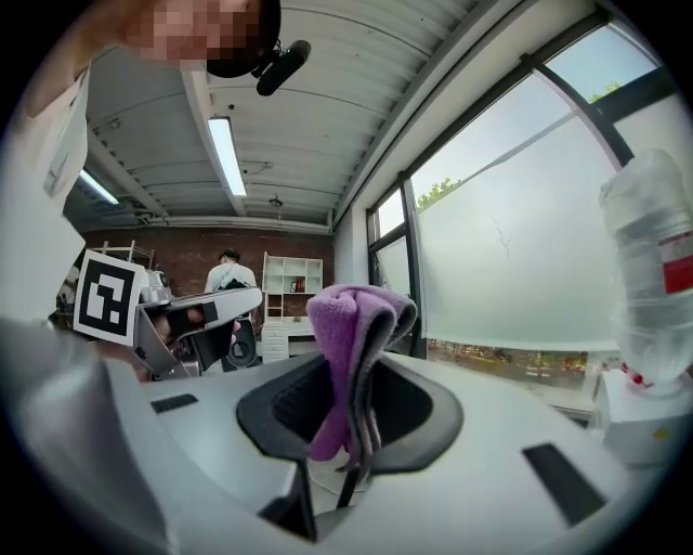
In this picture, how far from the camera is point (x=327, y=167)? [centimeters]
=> 199.1 cm
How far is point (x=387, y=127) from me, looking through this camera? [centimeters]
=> 129.4 cm
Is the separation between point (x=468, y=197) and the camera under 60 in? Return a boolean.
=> True
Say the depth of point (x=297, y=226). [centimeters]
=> 286.5 cm
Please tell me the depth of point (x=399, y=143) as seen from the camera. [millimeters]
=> 1324 mm
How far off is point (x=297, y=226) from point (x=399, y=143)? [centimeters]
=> 216.5 cm
